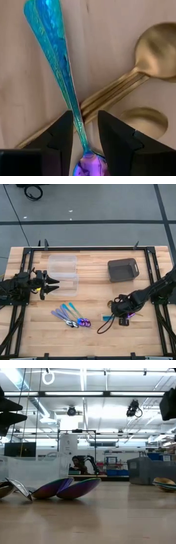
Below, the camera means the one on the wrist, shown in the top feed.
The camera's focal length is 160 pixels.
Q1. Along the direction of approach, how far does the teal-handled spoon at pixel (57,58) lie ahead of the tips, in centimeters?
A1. 2.5 cm

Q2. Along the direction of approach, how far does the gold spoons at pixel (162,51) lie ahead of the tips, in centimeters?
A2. 2.2 cm

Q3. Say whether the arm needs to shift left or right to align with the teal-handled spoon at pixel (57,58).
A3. left

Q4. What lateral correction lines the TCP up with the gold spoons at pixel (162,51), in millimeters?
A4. right 55 mm

